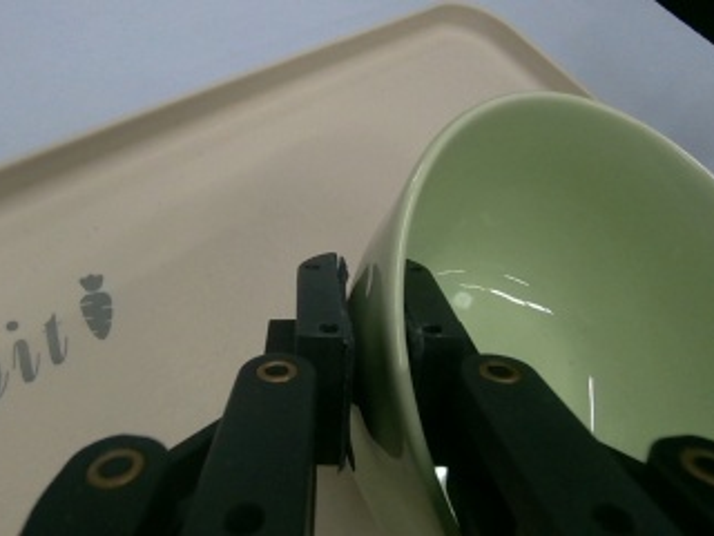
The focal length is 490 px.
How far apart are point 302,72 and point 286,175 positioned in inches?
2.11

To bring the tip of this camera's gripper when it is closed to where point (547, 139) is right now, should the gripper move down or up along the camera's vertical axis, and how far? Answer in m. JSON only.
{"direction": "up", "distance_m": 0.035}

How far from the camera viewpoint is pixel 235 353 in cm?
14.0

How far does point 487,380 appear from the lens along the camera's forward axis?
6.9cm

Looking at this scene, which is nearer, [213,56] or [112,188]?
[112,188]

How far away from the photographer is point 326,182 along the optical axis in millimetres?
185

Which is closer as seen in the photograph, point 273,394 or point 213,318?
point 273,394

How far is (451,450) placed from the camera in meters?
0.074

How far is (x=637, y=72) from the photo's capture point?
321mm

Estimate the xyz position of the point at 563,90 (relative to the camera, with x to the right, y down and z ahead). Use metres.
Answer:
(0.109, -0.095, 0.269)

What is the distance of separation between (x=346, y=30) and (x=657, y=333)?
0.191 meters

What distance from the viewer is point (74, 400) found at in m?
0.118

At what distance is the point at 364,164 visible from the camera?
197mm

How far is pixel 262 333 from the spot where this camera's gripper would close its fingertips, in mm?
44

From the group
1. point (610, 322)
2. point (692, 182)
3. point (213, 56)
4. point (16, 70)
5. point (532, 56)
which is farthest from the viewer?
point (532, 56)

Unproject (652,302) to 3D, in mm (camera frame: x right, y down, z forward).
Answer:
(74, 9, 130)

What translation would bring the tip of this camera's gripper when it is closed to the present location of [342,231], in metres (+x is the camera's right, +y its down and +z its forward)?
(-0.004, -0.021, 0.062)

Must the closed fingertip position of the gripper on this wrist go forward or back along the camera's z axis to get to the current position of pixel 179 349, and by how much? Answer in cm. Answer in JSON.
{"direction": "forward", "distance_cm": 2.1}

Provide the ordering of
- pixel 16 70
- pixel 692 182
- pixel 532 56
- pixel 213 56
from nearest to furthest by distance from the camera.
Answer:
pixel 692 182, pixel 16 70, pixel 213 56, pixel 532 56

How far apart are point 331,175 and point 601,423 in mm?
120

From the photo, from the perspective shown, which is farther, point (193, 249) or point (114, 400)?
point (193, 249)

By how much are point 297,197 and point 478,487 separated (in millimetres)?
128

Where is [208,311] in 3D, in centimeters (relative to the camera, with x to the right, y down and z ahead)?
(-4.5, 1.3, 14.3)

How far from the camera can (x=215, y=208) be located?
161mm

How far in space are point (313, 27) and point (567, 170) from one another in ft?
0.534

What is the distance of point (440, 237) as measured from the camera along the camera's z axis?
0.137m
